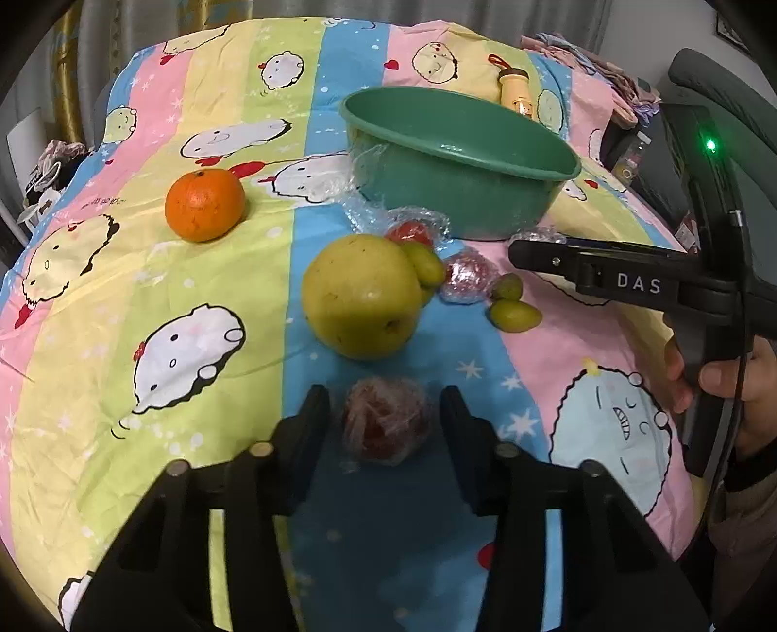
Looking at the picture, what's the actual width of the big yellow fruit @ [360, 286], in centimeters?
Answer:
5.0cm wide.
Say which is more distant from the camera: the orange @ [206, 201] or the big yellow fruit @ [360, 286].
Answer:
The orange is deeper.
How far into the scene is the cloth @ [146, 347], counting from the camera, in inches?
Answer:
The depth is 5.1in.
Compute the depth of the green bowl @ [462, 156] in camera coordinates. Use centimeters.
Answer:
Maybe 14.1cm.
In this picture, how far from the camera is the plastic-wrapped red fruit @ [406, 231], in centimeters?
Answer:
16.5cm from the camera.
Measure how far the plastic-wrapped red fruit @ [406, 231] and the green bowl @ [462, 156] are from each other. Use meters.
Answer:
I'd say 0.054m.
